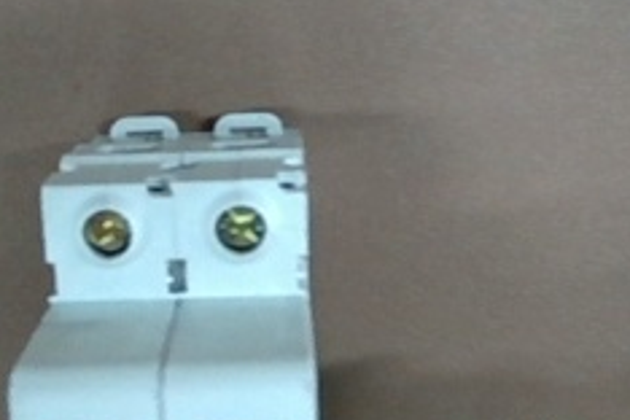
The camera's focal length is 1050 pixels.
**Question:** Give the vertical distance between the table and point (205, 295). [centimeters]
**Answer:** Its height is 4.3 cm.

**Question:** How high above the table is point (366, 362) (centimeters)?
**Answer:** It's 0.0 cm up.

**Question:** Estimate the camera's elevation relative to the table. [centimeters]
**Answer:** The camera is at 17.5 cm.

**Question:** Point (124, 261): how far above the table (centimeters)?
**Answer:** It's 4.3 cm up.

